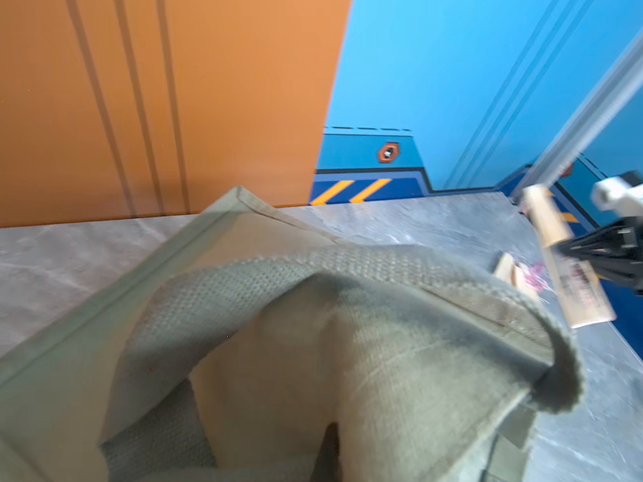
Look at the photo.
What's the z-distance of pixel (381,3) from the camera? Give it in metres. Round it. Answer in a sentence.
From where the picture was taken, pixel (381,3) is about 0.40 metres away.

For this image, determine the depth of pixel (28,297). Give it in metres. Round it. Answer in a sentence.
Pixel (28,297) is at a depth of 0.42 metres.

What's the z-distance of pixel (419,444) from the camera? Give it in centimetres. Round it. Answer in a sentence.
Pixel (419,444) has a depth from the camera of 7 centimetres.

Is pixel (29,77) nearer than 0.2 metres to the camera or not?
No

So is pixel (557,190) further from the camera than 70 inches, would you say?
No

